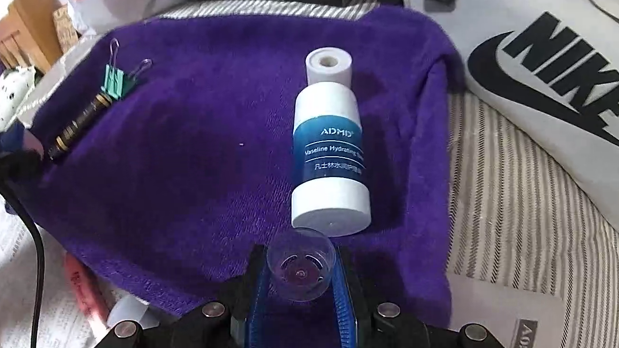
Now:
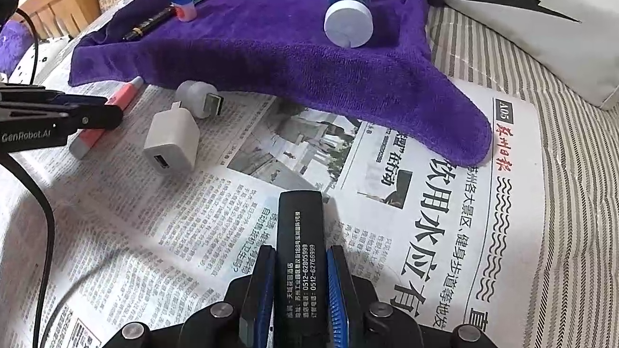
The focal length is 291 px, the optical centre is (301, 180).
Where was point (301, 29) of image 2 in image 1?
[257, 185]
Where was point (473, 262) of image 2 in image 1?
out of view
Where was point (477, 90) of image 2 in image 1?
[500, 305]
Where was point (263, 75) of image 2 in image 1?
hidden
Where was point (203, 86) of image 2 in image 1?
hidden
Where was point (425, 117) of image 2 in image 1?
out of view
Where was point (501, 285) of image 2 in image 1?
out of view
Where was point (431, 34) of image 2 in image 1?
[450, 169]
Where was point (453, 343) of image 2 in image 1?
on the gripper
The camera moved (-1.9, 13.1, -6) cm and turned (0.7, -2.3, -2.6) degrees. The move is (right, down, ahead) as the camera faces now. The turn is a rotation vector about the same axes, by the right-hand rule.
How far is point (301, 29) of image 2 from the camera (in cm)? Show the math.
Same point in image 1: (257, 185)
Lens distortion: too large to triangulate
Estimated depth ≈ 22.3 cm
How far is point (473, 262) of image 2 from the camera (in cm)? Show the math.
Same point in image 1: out of view, so can't triangulate
Estimated depth ≈ 11.5 cm
